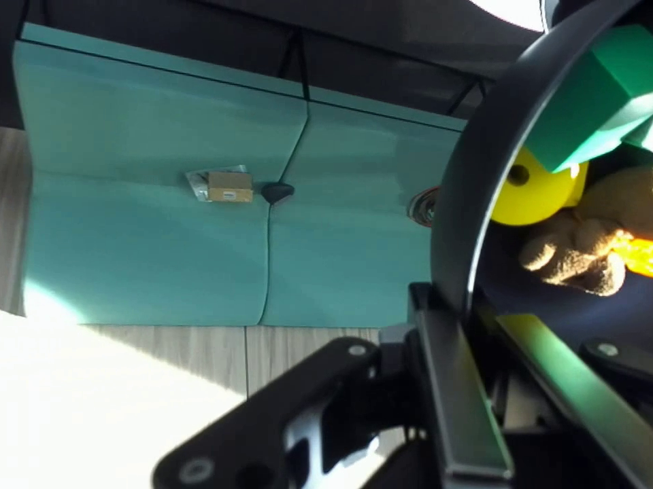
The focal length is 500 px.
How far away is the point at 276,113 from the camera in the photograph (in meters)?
1.517

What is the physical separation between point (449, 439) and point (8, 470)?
1.759m

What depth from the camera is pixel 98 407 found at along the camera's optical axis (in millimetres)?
1618

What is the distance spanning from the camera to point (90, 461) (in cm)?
152.8

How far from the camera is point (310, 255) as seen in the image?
1906 millimetres

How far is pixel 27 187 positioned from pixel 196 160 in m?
0.739

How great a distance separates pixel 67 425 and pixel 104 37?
4.067 feet

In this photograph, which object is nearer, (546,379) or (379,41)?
(546,379)

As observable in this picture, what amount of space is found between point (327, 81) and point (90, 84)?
0.874 meters

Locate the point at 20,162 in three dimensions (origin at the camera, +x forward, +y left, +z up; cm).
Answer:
(197.3, 115.4, 31.1)

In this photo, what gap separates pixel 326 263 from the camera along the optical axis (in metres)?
1.921

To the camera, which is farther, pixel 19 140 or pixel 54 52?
pixel 19 140

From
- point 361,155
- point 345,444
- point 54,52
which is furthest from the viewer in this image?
point 361,155

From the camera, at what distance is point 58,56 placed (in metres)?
1.355

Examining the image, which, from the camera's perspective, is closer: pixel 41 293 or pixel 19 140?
pixel 41 293

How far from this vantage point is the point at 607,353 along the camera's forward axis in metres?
0.116

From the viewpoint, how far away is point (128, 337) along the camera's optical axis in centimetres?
175.8

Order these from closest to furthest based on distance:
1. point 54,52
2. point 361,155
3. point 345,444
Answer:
1. point 345,444
2. point 54,52
3. point 361,155

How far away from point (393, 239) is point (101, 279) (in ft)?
3.534

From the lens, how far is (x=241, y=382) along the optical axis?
1.796 metres

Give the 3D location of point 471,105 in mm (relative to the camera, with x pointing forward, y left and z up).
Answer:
(2093, -619, 593)

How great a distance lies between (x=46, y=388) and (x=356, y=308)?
1.056 meters

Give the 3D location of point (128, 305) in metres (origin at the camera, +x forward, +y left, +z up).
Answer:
(1.686, 0.649, -0.203)
